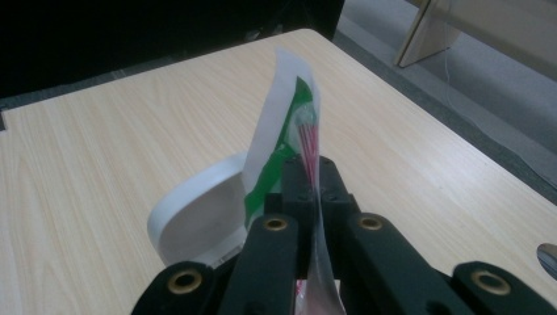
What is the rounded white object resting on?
A light wood-grain table
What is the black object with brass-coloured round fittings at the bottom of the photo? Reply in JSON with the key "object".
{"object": "robot gripper"}
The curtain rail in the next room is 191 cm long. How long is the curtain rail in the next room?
191 cm
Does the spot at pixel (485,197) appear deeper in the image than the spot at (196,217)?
Yep.
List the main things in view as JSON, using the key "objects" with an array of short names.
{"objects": ["black gripper", "plastic packet with green and white markings", "rounded white object", "wood-grain table"]}
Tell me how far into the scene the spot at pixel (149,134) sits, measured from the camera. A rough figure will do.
0.37 m.
